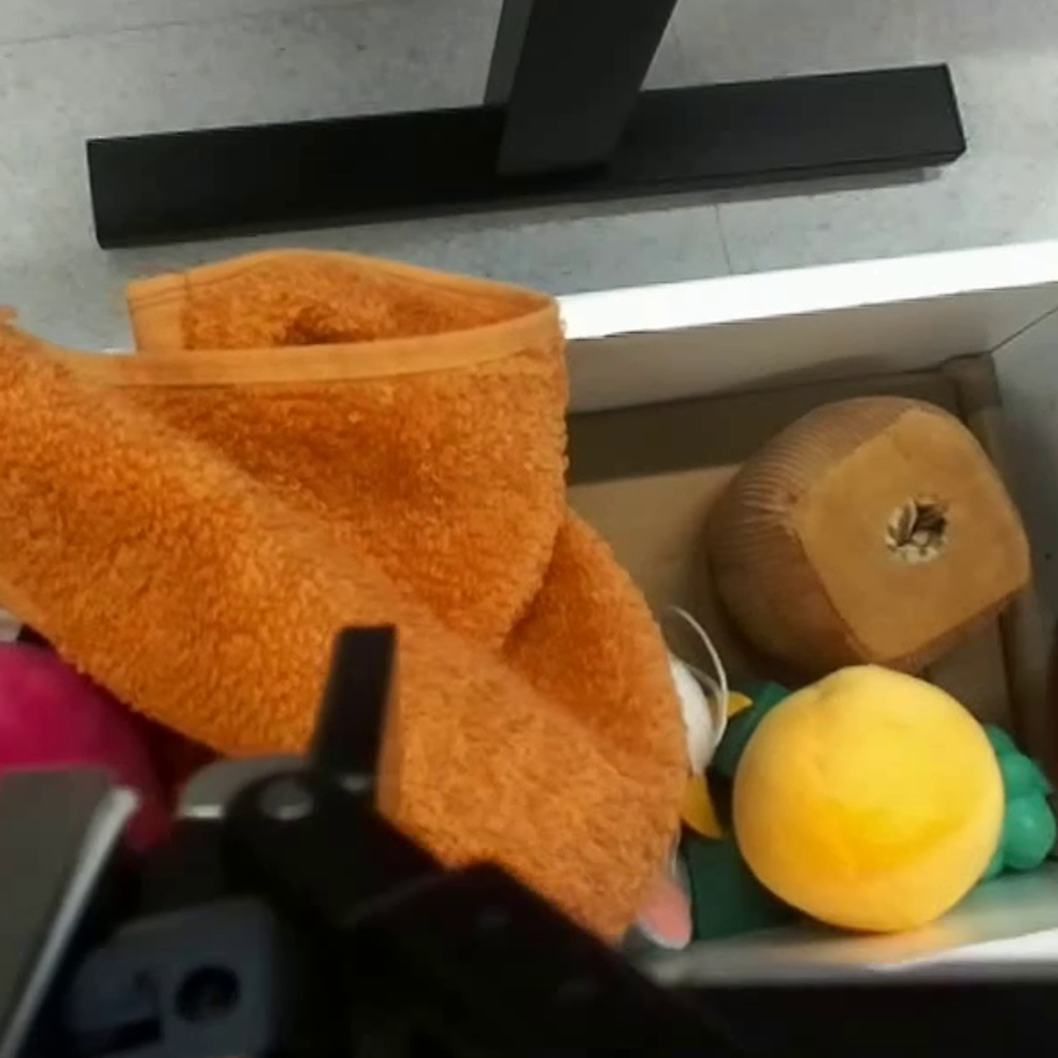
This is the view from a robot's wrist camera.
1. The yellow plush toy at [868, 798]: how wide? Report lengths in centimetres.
Approximately 6.5 centimetres.
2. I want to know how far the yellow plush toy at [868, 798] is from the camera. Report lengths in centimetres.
Approximately 30.7 centimetres.
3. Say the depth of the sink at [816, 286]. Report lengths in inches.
Approximately 12.9 inches.
